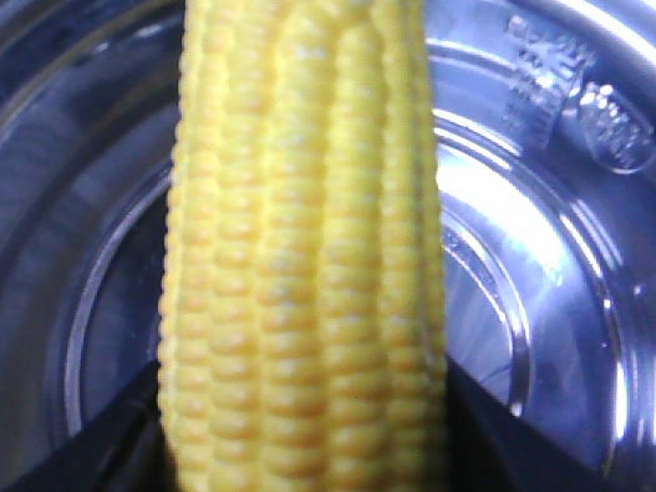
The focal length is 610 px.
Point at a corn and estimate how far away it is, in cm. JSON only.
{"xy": [301, 260], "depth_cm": 8.6}
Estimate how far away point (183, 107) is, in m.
0.099
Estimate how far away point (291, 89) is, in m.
0.090
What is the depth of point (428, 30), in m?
0.192
